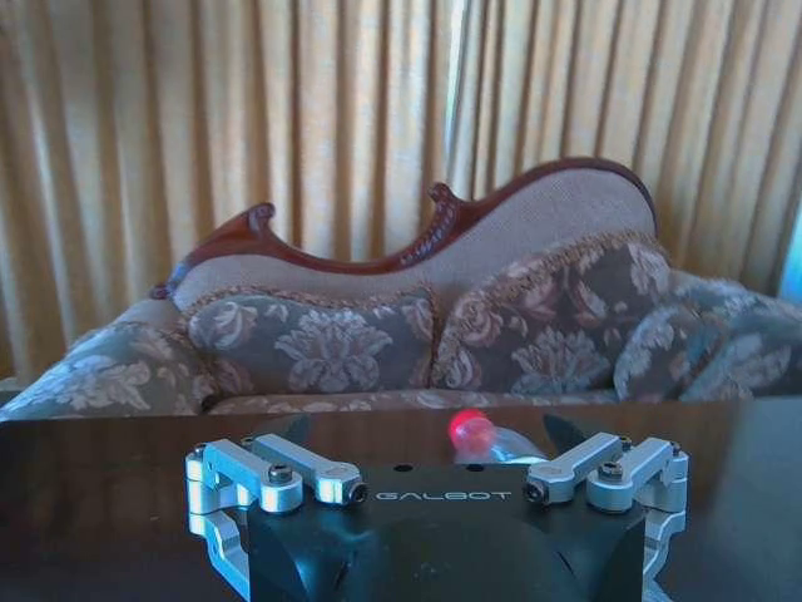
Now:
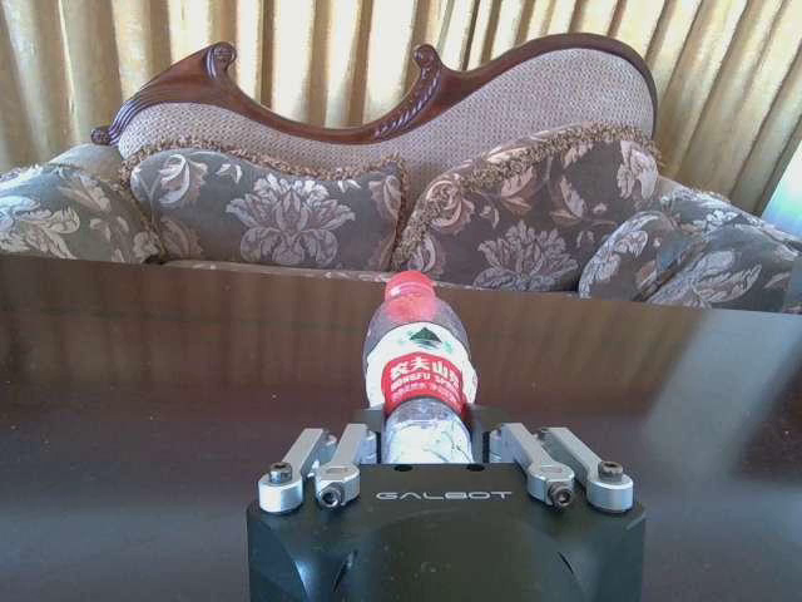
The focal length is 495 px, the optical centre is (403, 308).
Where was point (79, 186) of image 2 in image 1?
[146, 339]
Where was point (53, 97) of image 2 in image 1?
[112, 261]
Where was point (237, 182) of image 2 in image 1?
[284, 320]
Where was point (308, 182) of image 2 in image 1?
[347, 313]
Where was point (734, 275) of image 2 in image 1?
[766, 357]
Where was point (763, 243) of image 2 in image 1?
[786, 325]
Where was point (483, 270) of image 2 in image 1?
[519, 377]
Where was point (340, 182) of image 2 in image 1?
[375, 310]
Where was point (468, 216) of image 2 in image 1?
[497, 328]
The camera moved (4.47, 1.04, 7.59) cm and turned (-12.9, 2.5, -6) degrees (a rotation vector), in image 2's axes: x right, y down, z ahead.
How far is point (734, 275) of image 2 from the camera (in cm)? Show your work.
Same point in image 1: (766, 357)
Lens distortion: small
Corrected for the turn = (766, 357) rotated by (12.9, -2.5, 6) degrees = (731, 281)
Disparity in y = 281 - 275 = 6 px, too small to triangulate
Depth by eye ≈ 99.1 cm
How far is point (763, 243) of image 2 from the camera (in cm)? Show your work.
Same point in image 1: (786, 325)
Lens distortion: small
Corrected for the turn = (786, 325) rotated by (12.9, -2.5, 6) degrees = (758, 252)
Disparity in y = 252 - 243 = 9 px, too small to triangulate
Depth by eye ≈ 100.6 cm
